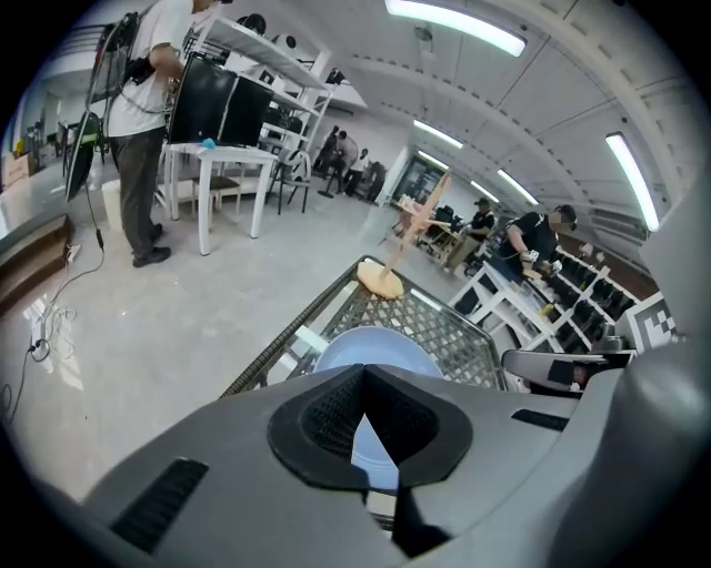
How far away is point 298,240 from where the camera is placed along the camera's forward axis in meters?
1.718

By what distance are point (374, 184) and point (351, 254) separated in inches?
165.27

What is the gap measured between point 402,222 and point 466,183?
336.6 centimetres

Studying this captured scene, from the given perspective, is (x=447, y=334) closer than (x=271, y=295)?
Yes

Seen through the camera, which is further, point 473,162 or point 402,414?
point 473,162

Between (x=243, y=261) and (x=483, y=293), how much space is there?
2.040 m

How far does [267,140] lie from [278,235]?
1456mm

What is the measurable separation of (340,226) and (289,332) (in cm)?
247.9

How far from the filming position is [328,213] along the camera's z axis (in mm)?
2770

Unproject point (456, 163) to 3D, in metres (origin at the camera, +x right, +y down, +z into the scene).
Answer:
(2.907, -3.682, 4.116)

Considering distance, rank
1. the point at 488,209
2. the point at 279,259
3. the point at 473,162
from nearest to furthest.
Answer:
1. the point at 279,259
2. the point at 488,209
3. the point at 473,162

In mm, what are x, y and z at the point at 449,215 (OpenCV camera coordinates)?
(2097, -1610, 3587)

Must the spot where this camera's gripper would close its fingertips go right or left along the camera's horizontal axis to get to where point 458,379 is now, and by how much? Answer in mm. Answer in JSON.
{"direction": "right", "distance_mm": 232}

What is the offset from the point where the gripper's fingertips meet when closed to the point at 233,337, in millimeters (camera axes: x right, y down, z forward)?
(-677, 235, 627)

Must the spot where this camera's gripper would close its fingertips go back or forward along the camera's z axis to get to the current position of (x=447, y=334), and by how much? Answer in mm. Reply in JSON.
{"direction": "forward", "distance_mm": 364}

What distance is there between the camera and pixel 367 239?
2.620 m

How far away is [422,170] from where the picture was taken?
4.761 meters

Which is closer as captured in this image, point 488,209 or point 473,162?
point 488,209

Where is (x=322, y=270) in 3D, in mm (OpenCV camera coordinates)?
(-355, -119, 1520)

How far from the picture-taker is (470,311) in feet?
6.235

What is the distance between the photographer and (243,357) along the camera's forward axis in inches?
27.42

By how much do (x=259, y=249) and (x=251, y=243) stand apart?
10.6 centimetres

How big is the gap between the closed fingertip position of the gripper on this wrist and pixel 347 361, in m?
0.172

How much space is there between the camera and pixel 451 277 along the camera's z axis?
10.324 ft

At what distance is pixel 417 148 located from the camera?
4.524 meters

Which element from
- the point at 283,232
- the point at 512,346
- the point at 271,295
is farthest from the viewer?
the point at 512,346

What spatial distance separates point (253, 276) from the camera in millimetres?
1089
